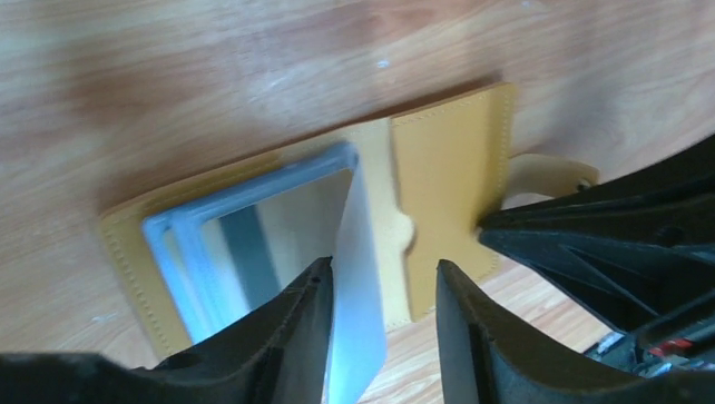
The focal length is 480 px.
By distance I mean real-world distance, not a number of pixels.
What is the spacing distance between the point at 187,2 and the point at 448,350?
0.377ft

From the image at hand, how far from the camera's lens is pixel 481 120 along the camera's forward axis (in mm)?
196

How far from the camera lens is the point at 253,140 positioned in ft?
0.526

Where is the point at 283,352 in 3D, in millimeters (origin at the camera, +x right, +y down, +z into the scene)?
(-12, 24, 77)

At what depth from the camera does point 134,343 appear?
6.65 inches

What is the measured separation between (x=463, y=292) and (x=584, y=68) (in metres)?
0.164

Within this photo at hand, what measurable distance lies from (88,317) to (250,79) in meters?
0.092

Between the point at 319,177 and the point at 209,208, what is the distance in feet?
0.124

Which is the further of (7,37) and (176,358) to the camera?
(7,37)

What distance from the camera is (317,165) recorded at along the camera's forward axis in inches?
6.62

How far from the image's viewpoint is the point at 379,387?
244 mm

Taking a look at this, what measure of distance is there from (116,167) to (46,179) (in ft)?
0.057

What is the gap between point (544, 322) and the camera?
0.300 meters

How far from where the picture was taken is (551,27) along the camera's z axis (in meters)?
0.203

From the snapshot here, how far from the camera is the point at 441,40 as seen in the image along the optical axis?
0.589 feet

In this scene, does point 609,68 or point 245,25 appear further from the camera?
point 609,68

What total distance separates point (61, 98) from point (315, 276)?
0.082 meters

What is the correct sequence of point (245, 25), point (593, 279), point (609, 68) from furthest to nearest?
point (609, 68) > point (593, 279) > point (245, 25)

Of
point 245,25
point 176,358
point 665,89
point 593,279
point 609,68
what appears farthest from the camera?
point 665,89

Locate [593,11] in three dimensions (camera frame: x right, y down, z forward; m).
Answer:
(0.106, -0.086, 0.211)

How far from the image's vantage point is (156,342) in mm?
173

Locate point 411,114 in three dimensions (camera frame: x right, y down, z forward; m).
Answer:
(0.020, -0.033, 0.179)
